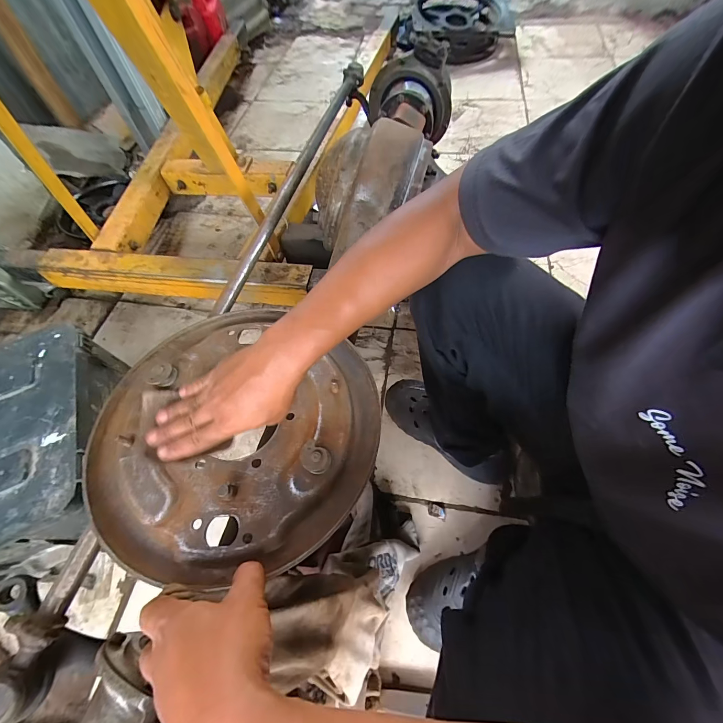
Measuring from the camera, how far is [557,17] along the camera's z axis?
1.03 m

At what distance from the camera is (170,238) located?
101.3cm

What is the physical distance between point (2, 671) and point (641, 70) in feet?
2.04

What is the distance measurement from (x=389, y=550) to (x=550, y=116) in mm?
564

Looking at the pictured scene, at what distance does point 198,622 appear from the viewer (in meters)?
0.20

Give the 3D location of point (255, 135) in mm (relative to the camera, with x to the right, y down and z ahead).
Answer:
(-411, -874, 1248)

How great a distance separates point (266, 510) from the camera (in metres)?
0.30

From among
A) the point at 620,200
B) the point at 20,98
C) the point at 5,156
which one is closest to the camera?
the point at 620,200

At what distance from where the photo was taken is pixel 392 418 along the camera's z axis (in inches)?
27.15

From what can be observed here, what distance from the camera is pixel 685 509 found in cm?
20.0

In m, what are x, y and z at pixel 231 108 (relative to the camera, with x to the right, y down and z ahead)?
(-0.537, -1.044, 1.327)

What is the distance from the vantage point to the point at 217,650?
0.600 ft

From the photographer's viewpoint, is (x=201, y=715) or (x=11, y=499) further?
(x=11, y=499)

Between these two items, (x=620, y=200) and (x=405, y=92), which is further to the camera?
(x=405, y=92)

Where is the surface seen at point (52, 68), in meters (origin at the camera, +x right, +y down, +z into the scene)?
(-1.007, -0.954, 1.049)

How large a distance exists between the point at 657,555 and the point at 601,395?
0.12m

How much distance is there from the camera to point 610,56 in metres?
0.99

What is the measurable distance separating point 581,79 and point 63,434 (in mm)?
1602

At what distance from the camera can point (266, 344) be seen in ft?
0.96

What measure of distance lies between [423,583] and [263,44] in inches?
83.36

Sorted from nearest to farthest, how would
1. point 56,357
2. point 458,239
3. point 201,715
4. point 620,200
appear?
point 201,715 → point 620,200 → point 458,239 → point 56,357

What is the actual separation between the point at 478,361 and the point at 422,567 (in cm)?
42.1

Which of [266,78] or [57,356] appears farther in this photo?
[266,78]
